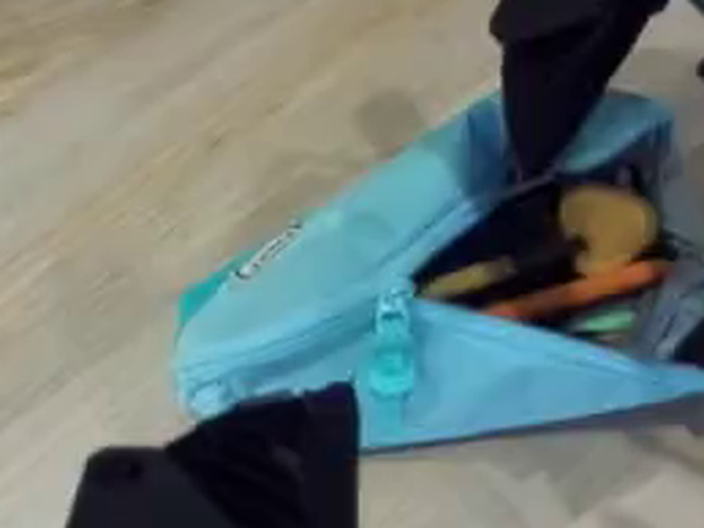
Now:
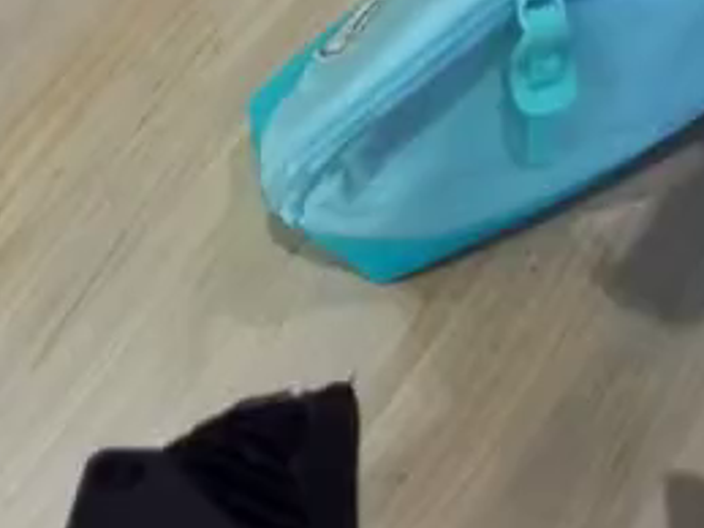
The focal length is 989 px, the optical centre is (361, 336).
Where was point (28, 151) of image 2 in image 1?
[20, 280]
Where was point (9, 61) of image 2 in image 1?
[28, 205]
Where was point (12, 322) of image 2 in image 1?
out of view
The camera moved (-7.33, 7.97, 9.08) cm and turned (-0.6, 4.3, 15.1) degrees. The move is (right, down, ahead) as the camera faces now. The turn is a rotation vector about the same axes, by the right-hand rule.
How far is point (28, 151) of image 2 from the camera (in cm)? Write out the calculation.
Match in image 1: (20, 280)
Lens distortion: small
With the camera's turn undone = (20, 280) rotated by (0.6, -4.3, -15.1) degrees = (-69, 371)
Disparity in y = 371 − 151 = 220 px
Pixels from centre = 371 − 336 = 35 px
Depth = (focal length × move down − pixels from centre × move ahead) / disparity = (989 × 7.97 − 35 × 9.08) / 220 = (7882.33 − 317.8) / 220 = 7564.53 / 220 = 34.4 cm
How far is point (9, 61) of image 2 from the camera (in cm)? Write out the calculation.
Match in image 1: (28, 205)
Lens distortion: small
With the camera's turn undone = (28, 205) rotated by (0.6, -4.3, -15.1) degrees = (-82, 295)
Disparity in y = 295 − 61 = 234 px
Pixels from centre = 295 − 336 = -41 px
Depth = (focal length × move down − pixels from centre × move ahead) / disparity = (989 × 7.97 − (-41) × 9.08) / 234 = (7882.33 − (-372.28)) / 234 = 8254.61 / 234 = 35.3 cm
